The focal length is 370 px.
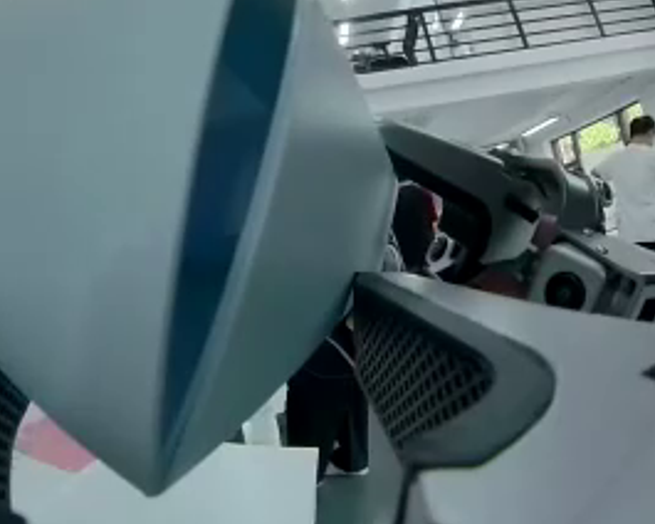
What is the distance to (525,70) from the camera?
178.17 inches

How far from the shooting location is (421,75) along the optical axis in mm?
4478

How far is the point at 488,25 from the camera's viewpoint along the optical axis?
463.8cm

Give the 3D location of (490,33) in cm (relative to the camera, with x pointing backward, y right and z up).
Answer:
(-468.8, 249.4, 288.7)

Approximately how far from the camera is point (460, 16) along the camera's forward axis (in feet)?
15.439

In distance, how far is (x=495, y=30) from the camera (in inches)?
183.55

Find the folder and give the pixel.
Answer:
(112, 196)

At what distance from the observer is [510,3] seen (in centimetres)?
455.4

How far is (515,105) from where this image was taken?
5027 mm

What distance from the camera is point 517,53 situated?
439.9 centimetres
